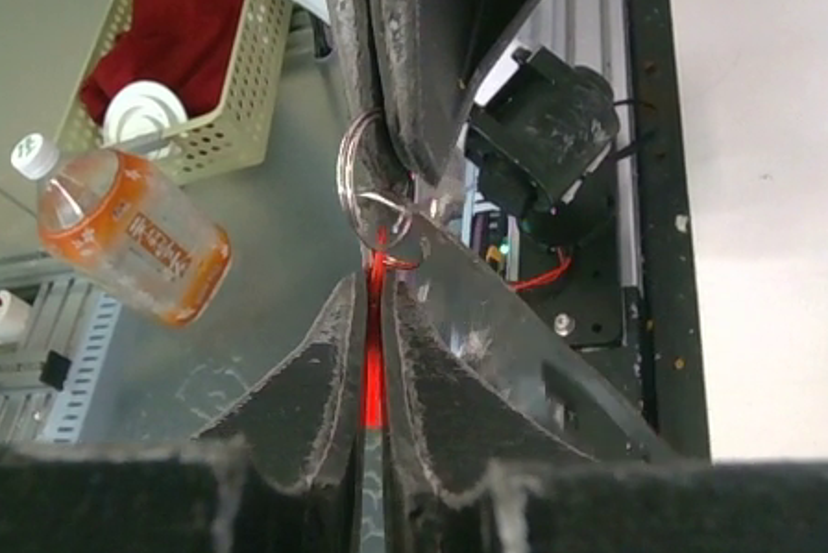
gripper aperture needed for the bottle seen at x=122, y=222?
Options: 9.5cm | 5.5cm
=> 9.5cm
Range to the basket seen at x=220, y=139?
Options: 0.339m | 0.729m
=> 0.729m
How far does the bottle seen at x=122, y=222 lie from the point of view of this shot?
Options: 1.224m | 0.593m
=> 0.593m
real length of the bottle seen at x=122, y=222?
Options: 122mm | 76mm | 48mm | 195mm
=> 195mm
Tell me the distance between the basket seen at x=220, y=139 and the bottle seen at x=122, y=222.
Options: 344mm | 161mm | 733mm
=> 161mm
